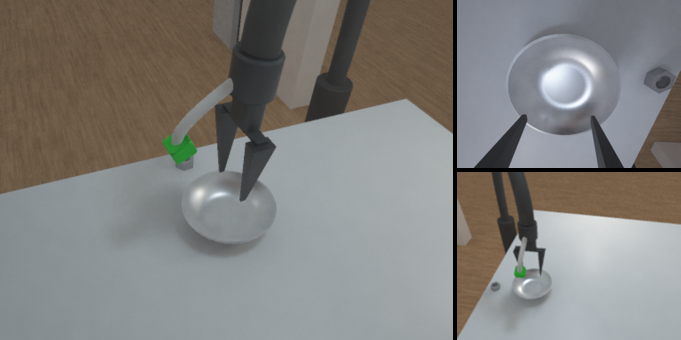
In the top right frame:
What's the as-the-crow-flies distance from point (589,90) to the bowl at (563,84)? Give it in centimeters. About 4.3 cm
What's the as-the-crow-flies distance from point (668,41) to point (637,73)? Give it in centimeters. About 5.5 cm
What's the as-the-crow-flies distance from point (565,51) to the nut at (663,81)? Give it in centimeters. About 15.6 cm
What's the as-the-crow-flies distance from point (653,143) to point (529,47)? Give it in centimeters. About 162.3 cm
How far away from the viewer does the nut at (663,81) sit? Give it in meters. About 0.176 m
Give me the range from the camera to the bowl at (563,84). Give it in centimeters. About 17.8 cm
